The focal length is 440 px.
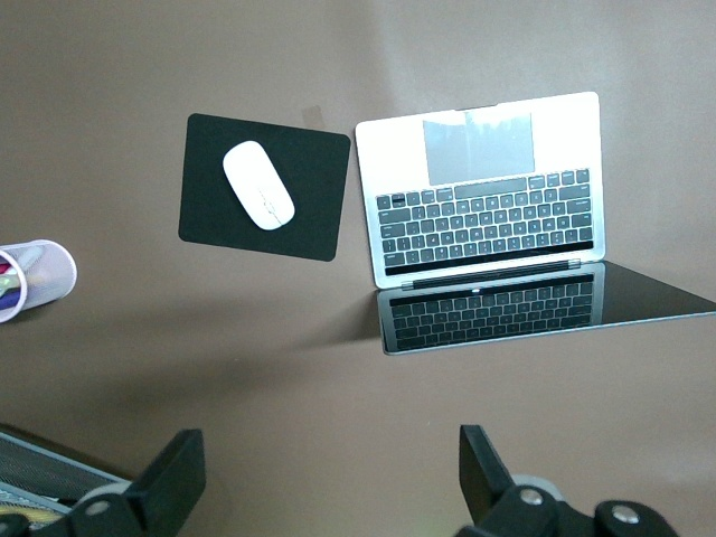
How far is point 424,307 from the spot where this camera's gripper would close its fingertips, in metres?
0.34

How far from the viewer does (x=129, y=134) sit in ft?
1.78

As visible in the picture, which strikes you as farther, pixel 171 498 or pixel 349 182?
pixel 349 182

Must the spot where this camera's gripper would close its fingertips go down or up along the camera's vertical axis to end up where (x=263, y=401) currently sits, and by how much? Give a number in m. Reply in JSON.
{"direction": "down", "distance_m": 0.115}

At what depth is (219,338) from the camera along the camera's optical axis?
0.58 metres

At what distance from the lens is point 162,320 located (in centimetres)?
58.1

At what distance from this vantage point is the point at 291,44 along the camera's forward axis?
52.5 centimetres

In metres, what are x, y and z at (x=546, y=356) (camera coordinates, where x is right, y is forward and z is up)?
(0.252, 0.588, -0.113)

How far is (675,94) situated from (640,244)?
18.8cm

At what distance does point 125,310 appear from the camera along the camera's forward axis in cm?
57.9

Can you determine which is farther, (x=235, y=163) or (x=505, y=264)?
(x=505, y=264)

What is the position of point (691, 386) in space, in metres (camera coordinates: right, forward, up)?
(0.456, 0.594, -0.157)

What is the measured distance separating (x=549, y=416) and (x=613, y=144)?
14.61 inches

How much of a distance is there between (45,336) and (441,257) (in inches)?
21.46

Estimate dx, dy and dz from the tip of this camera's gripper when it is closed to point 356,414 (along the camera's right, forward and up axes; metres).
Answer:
(0.003, 0.437, -0.134)

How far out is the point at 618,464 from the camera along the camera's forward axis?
2.006 feet

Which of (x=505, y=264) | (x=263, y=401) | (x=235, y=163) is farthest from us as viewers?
(x=263, y=401)

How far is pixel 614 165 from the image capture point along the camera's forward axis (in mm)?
547

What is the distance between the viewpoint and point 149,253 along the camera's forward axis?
567 millimetres

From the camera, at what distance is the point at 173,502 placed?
0.412 ft

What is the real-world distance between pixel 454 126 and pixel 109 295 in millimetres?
502

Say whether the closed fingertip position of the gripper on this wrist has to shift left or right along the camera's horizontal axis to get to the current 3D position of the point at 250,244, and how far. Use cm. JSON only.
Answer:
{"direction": "left", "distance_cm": 13.5}

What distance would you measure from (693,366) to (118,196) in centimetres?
80.2

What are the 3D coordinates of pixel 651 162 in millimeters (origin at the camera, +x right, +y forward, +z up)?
(369, 546, 140)

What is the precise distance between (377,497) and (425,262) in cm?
34.7

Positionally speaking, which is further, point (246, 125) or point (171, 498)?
point (246, 125)

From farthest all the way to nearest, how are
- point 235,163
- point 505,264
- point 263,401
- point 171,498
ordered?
point 263,401 > point 505,264 > point 235,163 > point 171,498
